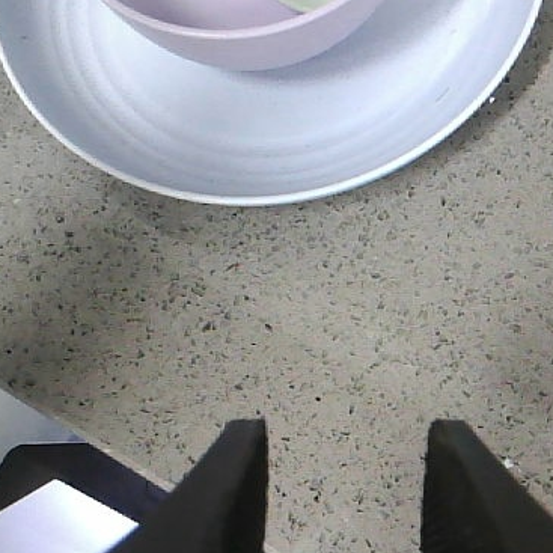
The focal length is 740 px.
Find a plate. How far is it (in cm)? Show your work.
Location: (178, 127)
Edge pixels: (9, 77), (502, 77)
Span in pixels = 502 - 9 = 493 px
Real span ≈ 18.2 cm
Depth = focal length × real span / span in pixels = 740 × 18.2 / 493 = 27.3 cm
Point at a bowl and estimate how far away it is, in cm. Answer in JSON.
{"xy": [195, 2], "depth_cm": 31.0}
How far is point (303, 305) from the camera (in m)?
0.276
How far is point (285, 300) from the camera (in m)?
0.277
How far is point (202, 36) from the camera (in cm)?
24.6
